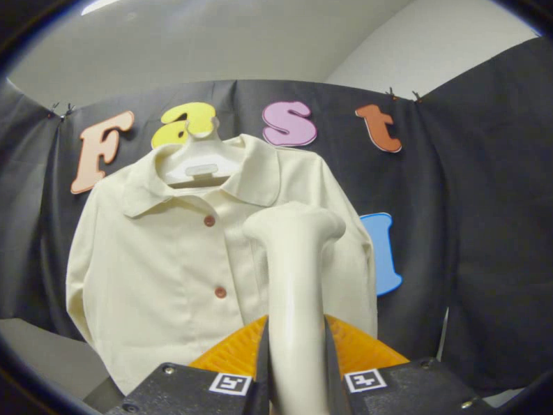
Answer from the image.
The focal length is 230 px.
| measured depth of the point at (300, 370) | 0.08 m |
| the point at (472, 269) distance from viewpoint | 0.60 m |
| depth of the cream plastic garment steamer at (296, 288) | 0.12 m |
| estimated 3D distance, the point at (353, 131) to the cream button-front shirt at (163, 266) | 0.84 m |
| depth to the point at (270, 198) | 0.31 m |
| Euclidean distance the point at (224, 60) to the cream plastic garment steamer at (296, 288) | 2.22 m |
